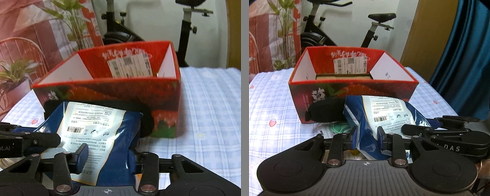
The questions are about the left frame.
**Question:** Could you tell me how far apart the plant at (11, 76) and the surface at (222, 102) really are? In millimeters, please.
**Answer:** 816

**Question:** Could you tell me how far apart the surface at (19, 124) and the box at (113, 85) really are? In millimeters, please.
**Answer:** 375

**Question:** Could you tell me how far apart the surface at (79, 53) and the surface at (198, 19) really are? In millimeters, please.
**Answer:** 1017

**Question:** Could you tell me how far apart the surface at (75, 27) and the surface at (205, 156) really are? In millimeters, please.
**Answer:** 932

**Question:** I wonder if the surface at (75, 27) is further away from the camera than the box at (113, 85). Reply YES or NO.
**Answer:** YES.

**Question:** Which one is more distant from the lens: the surface at (79, 53) or the plant at (11, 76)?
**Answer:** plant at (11, 76)

**Question:** In this picture, how far from the camera is the surface at (19, 124)? In millimeters, please.
**Answer:** 386

